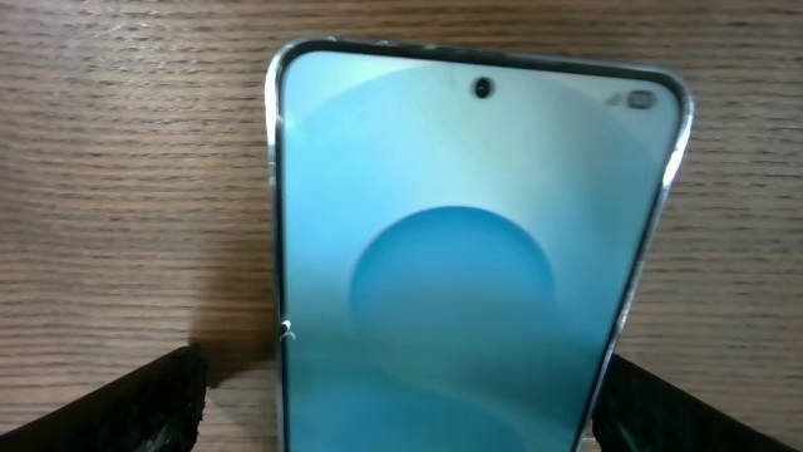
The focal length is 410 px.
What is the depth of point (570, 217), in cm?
7.3
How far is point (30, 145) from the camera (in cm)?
8.0
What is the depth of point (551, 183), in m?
0.071
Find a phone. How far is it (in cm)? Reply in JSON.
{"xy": [474, 163], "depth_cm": 7.0}
